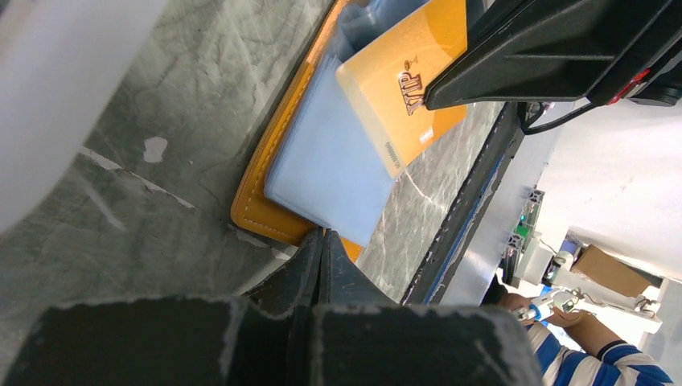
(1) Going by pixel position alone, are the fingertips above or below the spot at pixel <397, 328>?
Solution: above
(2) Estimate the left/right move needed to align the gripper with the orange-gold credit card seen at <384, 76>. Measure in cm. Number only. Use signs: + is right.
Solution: +2.3
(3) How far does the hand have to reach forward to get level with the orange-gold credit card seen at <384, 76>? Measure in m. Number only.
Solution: 0.038
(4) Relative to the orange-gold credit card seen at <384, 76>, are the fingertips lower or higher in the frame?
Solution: lower
